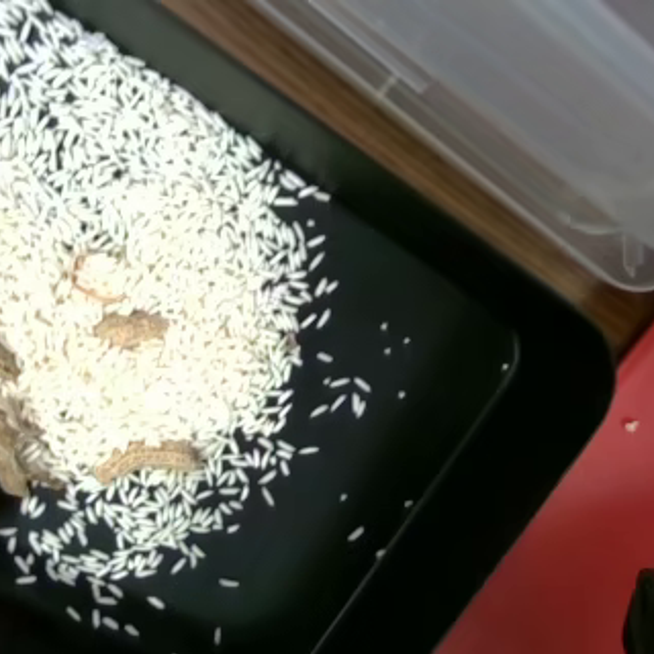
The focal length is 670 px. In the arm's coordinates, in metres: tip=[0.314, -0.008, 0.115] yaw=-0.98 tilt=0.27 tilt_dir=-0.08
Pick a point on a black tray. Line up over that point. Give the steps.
Black tray: pixel (338, 614)
Where the gripper would land: (241, 385)
Error right in the picture ≈ 0.034 m
Error up in the picture ≈ -0.089 m
Picture right, in the arm's axes = (cos(yaw), sin(yaw)) = (cos(-0.98), sin(-0.98)) = (0.557, -0.830)
Picture up, in the arm's axes = (-sin(yaw), cos(yaw)) = (0.830, 0.557)
Move = error right * picture right + error up * picture up = 0.034 * (0.557, -0.830) + (-0.089) * (0.830, 0.557) = (-0.055, -0.078) m
Goal = tip + move = (0.314, -0.008) + (-0.055, -0.078) = (0.259, -0.086) m
Length of the move = sqrt((-0.055)^2 + (-0.078)^2) = 0.095 m
Lined up already (within 0.02 m)? 0.095 >= 0.02, so no
